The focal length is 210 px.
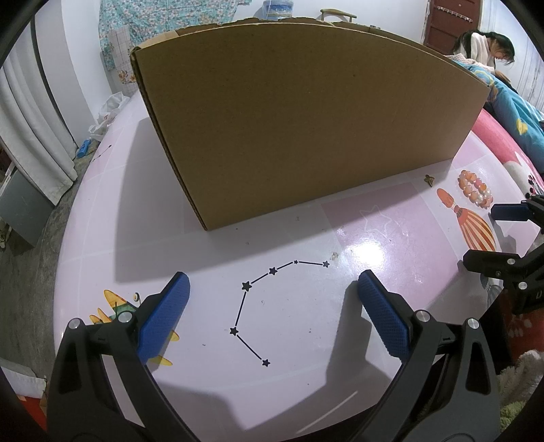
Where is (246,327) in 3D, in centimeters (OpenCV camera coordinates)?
(-1.5, 6.0, 10.1)

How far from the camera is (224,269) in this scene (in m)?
0.120

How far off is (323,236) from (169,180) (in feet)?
0.433

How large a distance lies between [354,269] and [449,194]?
140 millimetres

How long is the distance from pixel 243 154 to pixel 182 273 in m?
0.072

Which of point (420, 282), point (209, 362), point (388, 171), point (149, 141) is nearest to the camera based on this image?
point (209, 362)

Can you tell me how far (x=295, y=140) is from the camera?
9.6cm

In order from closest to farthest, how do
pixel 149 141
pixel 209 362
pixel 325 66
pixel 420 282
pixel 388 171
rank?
pixel 325 66, pixel 209 362, pixel 420 282, pixel 388 171, pixel 149 141

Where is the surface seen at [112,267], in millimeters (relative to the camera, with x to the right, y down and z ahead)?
(-119, 38, 116)

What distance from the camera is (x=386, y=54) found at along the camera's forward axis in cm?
6.2

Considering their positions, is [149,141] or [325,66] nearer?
[325,66]

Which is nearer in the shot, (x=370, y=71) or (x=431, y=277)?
(x=370, y=71)

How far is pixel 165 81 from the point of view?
5.3 cm

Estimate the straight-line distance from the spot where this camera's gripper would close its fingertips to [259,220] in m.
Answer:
0.034

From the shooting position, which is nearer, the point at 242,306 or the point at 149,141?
the point at 242,306

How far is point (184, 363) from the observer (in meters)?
0.087

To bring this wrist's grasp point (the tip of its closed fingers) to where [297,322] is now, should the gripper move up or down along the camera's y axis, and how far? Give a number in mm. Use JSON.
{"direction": "down", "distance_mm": 23}

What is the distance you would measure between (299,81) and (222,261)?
0.105 meters

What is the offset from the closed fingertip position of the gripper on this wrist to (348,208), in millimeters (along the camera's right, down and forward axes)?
(54, -41, 13)

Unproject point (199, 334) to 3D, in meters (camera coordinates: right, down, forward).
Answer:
(-0.042, 0.066, 0.098)

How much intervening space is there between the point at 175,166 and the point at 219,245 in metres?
0.061

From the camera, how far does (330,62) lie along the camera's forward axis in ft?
0.209

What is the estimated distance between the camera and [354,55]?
0.062 m

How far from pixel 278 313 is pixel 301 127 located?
0.096 m

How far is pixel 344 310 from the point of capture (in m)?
0.105

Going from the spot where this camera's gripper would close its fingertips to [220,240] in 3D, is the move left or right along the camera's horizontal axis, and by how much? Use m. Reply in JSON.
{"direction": "left", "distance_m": 0.034}

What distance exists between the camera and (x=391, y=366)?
8.4 centimetres
